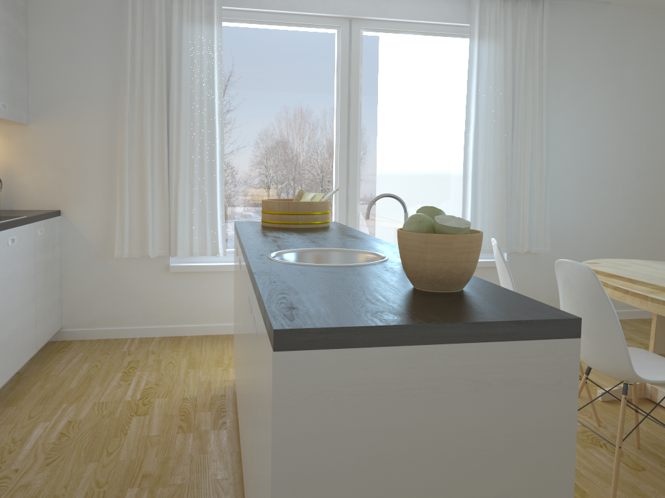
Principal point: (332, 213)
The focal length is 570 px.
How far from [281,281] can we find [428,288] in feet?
1.22

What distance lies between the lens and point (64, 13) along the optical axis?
404 cm

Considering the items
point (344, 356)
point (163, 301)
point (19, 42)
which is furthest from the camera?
point (163, 301)

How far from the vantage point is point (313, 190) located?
4564mm

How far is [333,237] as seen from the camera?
256 cm

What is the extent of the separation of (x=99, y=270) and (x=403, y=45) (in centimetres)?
292

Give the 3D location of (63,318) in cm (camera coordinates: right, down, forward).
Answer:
(-195, 76, 417)

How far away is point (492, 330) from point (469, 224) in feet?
1.01

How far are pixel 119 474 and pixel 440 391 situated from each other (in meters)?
1.80

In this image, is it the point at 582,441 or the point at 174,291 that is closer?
the point at 582,441

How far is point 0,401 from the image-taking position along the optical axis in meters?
3.05

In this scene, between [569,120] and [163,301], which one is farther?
[569,120]

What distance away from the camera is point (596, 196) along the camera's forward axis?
16.3 feet

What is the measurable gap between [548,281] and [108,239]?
3582 millimetres

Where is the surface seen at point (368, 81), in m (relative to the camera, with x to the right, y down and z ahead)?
(0.29, -1.05, 4.60)

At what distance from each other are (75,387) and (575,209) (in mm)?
4040

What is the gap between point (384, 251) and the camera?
209 centimetres

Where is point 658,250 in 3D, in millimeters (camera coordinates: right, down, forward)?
(2904, 337, 5114)

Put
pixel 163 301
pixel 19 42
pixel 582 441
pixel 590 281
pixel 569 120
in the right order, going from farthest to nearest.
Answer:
pixel 569 120 → pixel 163 301 → pixel 19 42 → pixel 582 441 → pixel 590 281

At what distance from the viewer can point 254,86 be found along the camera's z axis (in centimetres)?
443

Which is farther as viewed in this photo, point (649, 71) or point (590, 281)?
point (649, 71)

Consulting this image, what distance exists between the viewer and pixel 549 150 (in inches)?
188

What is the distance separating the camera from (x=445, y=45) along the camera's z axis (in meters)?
4.70
